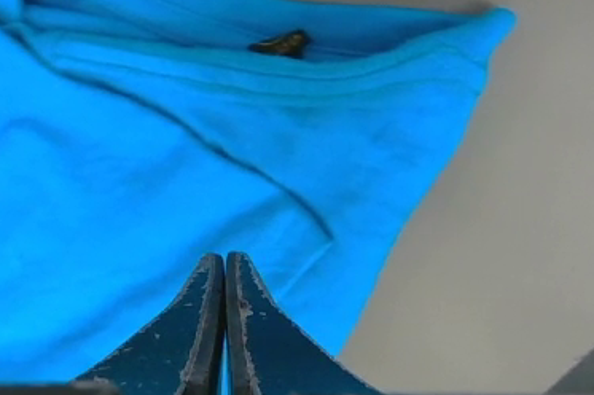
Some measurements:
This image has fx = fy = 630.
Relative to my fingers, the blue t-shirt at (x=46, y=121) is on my left.
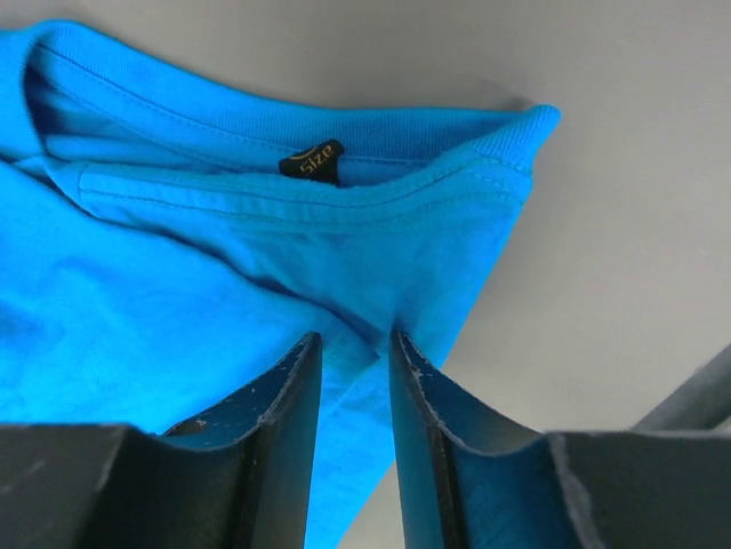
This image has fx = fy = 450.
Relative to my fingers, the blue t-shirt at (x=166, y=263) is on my left.
